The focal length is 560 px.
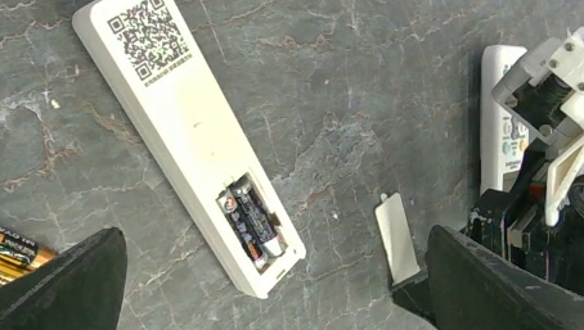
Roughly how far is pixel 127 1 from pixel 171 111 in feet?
0.144

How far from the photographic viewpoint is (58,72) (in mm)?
211

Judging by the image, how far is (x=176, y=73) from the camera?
0.724 ft

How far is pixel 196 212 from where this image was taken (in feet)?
0.800

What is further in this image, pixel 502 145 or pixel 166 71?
pixel 502 145

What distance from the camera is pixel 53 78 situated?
8.24 inches

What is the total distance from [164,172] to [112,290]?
0.368 ft

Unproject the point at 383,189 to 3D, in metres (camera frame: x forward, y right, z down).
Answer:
(0.346, 0.057, 0.015)

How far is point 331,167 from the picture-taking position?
314mm

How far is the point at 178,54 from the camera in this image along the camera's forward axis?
0.221 meters

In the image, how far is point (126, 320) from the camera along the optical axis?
236 millimetres

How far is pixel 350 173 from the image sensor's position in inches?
12.76

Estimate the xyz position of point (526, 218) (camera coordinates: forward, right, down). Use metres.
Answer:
(0.256, 0.108, 0.025)

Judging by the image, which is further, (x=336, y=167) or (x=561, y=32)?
(x=561, y=32)

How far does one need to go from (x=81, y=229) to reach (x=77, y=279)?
11.6 centimetres

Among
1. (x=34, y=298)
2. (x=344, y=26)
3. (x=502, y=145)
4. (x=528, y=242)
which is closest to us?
(x=34, y=298)

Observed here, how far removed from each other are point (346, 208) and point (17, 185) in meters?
0.181

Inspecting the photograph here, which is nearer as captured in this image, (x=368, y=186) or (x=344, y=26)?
(x=344, y=26)

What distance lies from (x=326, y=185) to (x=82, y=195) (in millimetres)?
137

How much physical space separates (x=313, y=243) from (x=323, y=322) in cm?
4.9

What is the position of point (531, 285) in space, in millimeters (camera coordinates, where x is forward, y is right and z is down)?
(102, 44, 22)

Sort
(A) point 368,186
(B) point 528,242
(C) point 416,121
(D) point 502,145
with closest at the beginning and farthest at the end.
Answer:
(B) point 528,242 < (A) point 368,186 < (C) point 416,121 < (D) point 502,145

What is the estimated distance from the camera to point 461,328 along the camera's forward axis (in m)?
0.121
